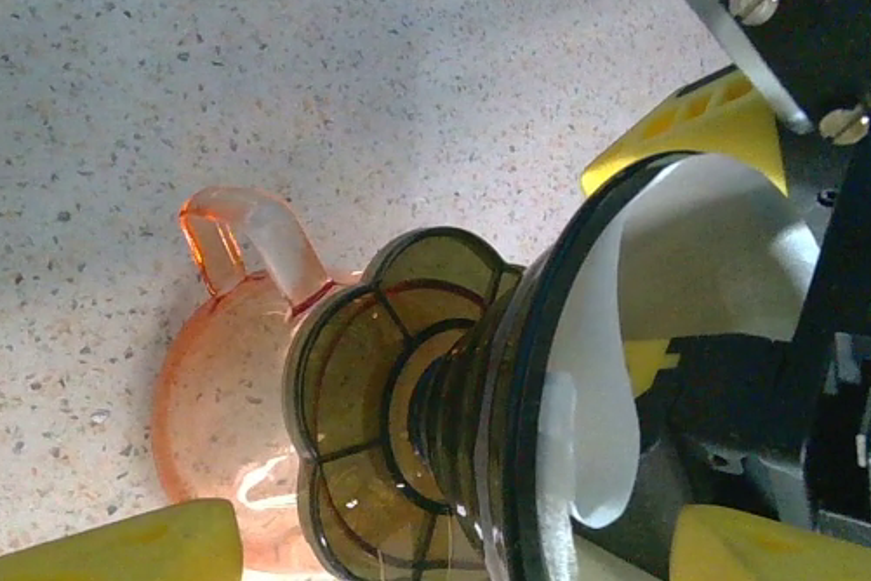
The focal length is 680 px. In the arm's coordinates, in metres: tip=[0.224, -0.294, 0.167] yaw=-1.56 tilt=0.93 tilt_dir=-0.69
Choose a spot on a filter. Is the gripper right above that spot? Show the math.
Filter: pixel (593, 397)
Going straight down, the gripper lands at: (454, 539)
Offset right in the image ≈ 0.014 m
Offset up in the image ≈ 0.020 m
Image right, in the arm's axes = (cos(yaw), sin(yaw)) = (cos(-1.56), sin(-1.56)) = (0.011, -1.000)
Image up, in the arm's axes = (-sin(yaw), cos(yaw)) = (1.000, 0.011)
Move = offset right * image right + offset up * image up = 0.014 * (0.011, -1.000) + 0.020 * (1.000, 0.011) = (0.020, -0.014) m
Target = tip + move = (0.224, -0.294) + (0.020, -0.014) = (0.244, -0.308) m
Length of the move = sqrt(0.020^2 + (-0.014)^2) = 0.024 m
Lined up (within 0.02 m)? 0.024 >= 0.02, so no
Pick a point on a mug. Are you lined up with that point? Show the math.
Mug: pixel (212, 414)
Going straight down, the gripper lands at: (454, 539)
Offset right in the image ≈ 0.022 m (as if seen from straight overhead; perspective puts the point's pixel left of the landing spot)
Offset up in the image ≈ 0.018 m
Image right, in the arm's axes = (cos(yaw), sin(yaw)) = (cos(-1.56), sin(-1.56)) = (0.011, -1.000)
Image up, in the arm's axes = (-sin(yaw), cos(yaw)) = (1.000, 0.011)
Move = offset right * image right + offset up * image up = 0.022 * (0.011, -1.000) + 0.018 * (1.000, 0.011) = (0.018, -0.022) m
Target = tip + move = (0.224, -0.294) + (0.018, -0.022) = (0.242, -0.316) m
Length of the move = sqrt(0.018^2 + (-0.022)^2) = 0.028 m
Lined up (within 0.02 m)? 0.028 >= 0.02, so no
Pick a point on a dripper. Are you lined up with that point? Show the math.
Dripper: pixel (393, 414)
Going straight down, the gripper lands at: (454, 539)
Offset right in the image ≈ 0.032 m (as if seen from straight overhead; perspective puts the point's pixel left of the landing spot)
Offset up in the image ≈ 0.018 m
Image right, in the arm's axes = (cos(yaw), sin(yaw)) = (cos(-1.56), sin(-1.56)) = (0.011, -1.000)
Image up, in the arm's axes = (-sin(yaw), cos(yaw)) = (1.000, 0.011)
Move = offset right * image right + offset up * image up = 0.032 * (0.011, -1.000) + 0.018 * (1.000, 0.011) = (0.018, -0.032) m
Target = tip + move = (0.224, -0.294) + (0.018, -0.032) = (0.242, -0.326) m
Length of the move = sqrt(0.018^2 + (-0.032)^2) = 0.037 m
Lined up (within 0.02 m)? 0.037 >= 0.02, so no
